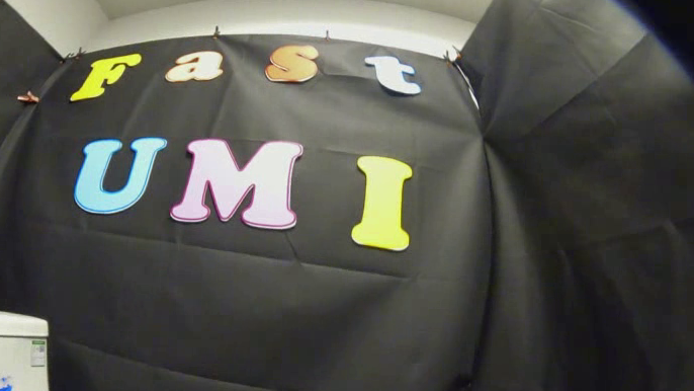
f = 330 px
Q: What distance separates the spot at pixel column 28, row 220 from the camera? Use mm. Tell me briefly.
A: Estimated at 813 mm.
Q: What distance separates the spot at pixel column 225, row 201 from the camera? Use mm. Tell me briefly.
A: Estimated at 912 mm.
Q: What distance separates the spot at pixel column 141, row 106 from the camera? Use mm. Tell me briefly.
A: Estimated at 1141 mm.
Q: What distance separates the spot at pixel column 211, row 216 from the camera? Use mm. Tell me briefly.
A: Estimated at 883 mm.
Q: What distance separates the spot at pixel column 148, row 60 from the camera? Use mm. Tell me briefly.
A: Estimated at 1325 mm.
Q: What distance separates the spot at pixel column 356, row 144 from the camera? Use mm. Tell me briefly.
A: Estimated at 1094 mm.
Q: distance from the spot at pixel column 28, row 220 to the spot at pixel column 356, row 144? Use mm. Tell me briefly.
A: Straight line: 1242 mm.
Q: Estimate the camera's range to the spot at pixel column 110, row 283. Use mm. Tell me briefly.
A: Looks like 736 mm.
